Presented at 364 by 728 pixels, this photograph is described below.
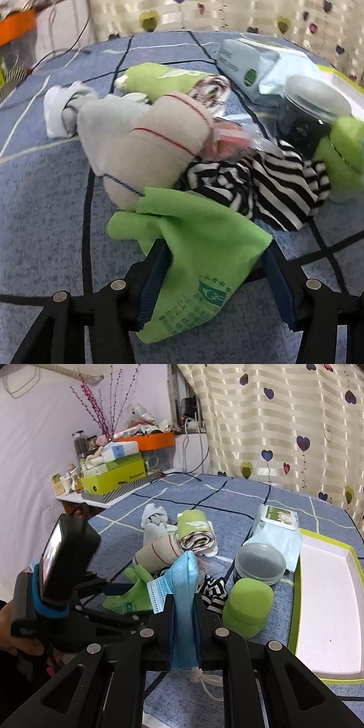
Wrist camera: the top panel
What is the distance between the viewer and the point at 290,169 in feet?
0.409

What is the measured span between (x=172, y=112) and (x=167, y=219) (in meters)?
0.064

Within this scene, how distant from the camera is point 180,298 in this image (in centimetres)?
9.7

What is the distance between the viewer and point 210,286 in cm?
9.9

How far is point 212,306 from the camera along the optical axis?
3.80 inches

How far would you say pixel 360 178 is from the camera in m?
0.114

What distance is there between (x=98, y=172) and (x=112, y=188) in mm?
50

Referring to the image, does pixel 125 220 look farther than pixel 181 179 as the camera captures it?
No

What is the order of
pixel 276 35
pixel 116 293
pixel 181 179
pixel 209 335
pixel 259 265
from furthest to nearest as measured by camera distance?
pixel 276 35 > pixel 181 179 > pixel 259 265 > pixel 209 335 > pixel 116 293

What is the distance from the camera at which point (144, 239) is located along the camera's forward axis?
11.8 centimetres

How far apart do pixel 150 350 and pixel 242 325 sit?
0.179 feet

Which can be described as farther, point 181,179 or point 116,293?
point 181,179

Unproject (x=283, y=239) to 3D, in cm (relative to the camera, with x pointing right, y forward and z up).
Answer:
(6.9, 12.6, -3.9)

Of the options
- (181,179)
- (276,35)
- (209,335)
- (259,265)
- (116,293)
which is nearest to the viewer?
(116,293)

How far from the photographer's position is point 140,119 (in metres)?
0.131

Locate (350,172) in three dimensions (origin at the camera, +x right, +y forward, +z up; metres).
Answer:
(0.124, 0.117, 0.009)

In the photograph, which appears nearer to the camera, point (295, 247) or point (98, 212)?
point (295, 247)

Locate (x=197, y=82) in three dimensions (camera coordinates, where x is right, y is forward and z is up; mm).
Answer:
(10, 152, 80)

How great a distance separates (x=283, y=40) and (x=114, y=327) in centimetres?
75.0

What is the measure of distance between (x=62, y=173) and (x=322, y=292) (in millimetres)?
205

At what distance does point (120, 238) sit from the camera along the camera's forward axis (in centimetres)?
12.0

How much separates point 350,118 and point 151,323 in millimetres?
201

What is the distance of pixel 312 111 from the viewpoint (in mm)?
139
